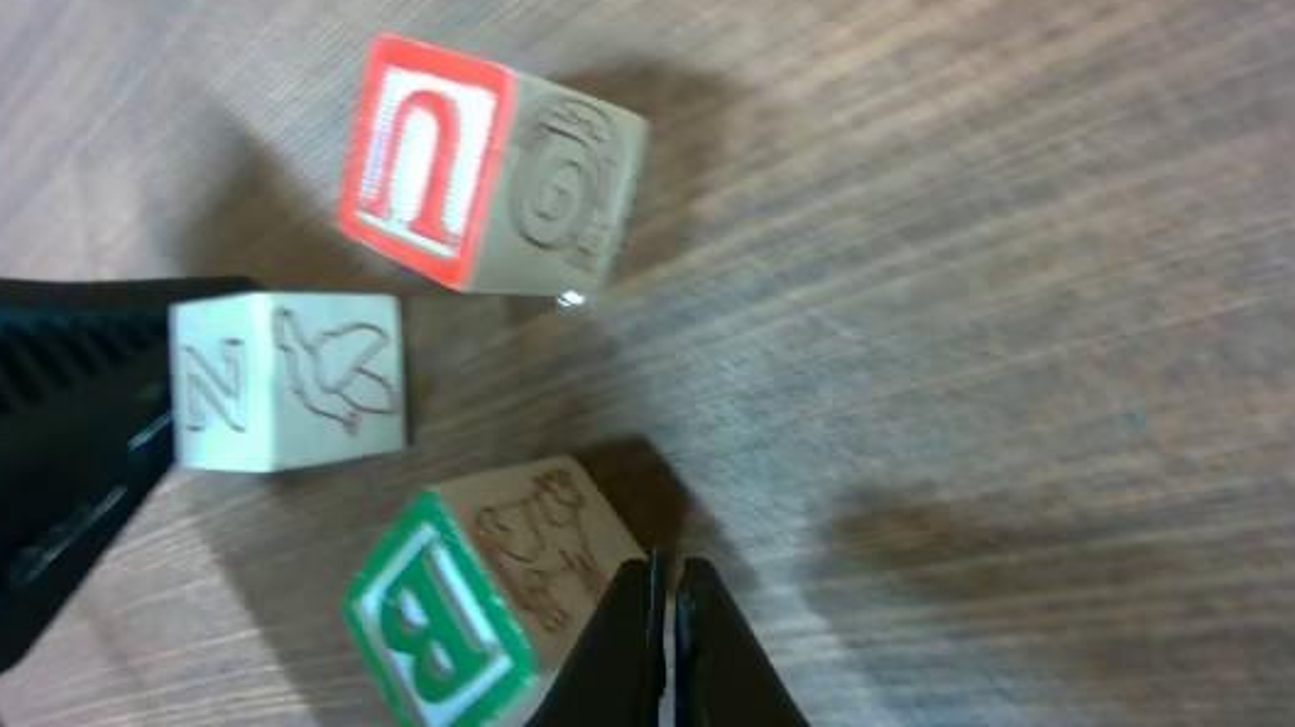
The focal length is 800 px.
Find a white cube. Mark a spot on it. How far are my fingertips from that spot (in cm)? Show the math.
Where the fingertips would meet: pixel (666, 595), depth ≈ 9.5 cm
White cube: pixel (287, 358), depth ≈ 13.4 cm
Ahead = object depth - fingertip depth = 13.4 - 9.5 = 3.9 cm
Right of the fingertips ≈ -6.4 cm
Down from the fingertips ≈ -2.6 cm
Distance = √(ahead² + right² + down²) = √(3.9² + (-6.4)² + (-2.6)²) = 7.9 cm
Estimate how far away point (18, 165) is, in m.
0.264
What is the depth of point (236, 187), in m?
0.190
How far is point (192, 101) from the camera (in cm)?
20.1
